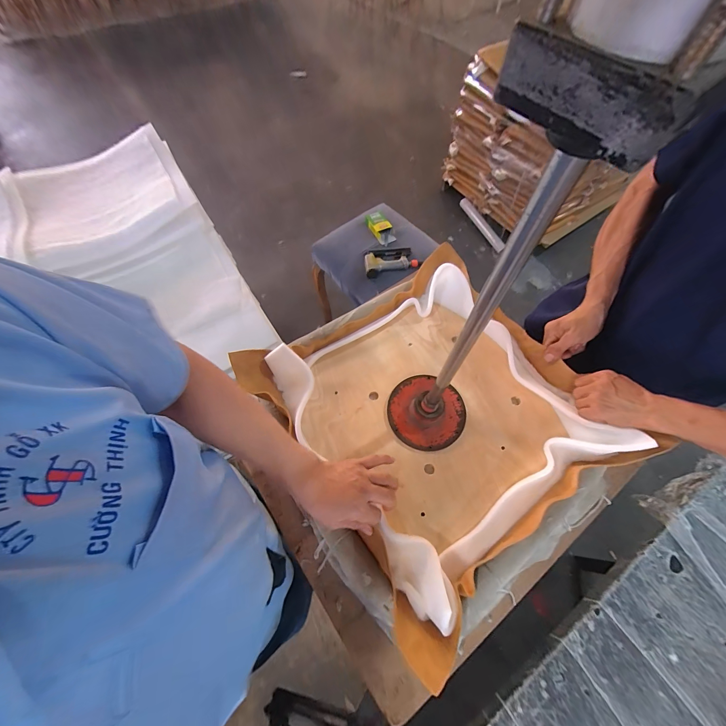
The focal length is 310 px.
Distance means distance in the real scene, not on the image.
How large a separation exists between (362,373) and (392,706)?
519 mm

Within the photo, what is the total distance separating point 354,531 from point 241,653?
0.21m

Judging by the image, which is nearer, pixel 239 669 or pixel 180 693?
pixel 180 693

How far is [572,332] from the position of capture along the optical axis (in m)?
0.57

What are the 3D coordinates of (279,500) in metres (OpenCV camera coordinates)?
(-0.155, 0.256, 0.584)

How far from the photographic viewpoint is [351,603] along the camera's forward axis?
1.677 feet

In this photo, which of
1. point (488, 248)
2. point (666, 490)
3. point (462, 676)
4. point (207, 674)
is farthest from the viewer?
point (488, 248)

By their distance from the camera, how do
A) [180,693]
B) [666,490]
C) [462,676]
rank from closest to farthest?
[180,693] < [666,490] < [462,676]

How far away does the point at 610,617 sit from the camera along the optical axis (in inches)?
28.81

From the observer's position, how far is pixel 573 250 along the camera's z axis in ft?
6.72

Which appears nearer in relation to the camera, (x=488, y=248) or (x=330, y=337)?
(x=330, y=337)

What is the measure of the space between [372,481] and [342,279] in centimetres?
108.6

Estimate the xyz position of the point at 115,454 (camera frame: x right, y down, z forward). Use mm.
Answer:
(-162, 60, 205)

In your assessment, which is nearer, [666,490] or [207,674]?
[207,674]

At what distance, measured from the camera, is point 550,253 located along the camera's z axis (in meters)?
2.14

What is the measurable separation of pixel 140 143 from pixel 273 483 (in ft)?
4.82

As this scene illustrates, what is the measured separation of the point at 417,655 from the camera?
1.292 ft

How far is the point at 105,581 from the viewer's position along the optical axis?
0.18 meters

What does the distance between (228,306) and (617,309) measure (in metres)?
0.99

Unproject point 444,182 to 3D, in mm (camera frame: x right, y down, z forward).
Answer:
(634, -1400, 2424)

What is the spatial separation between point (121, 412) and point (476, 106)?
2388 mm

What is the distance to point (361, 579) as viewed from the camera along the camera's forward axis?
0.47 metres

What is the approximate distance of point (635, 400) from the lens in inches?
19.26
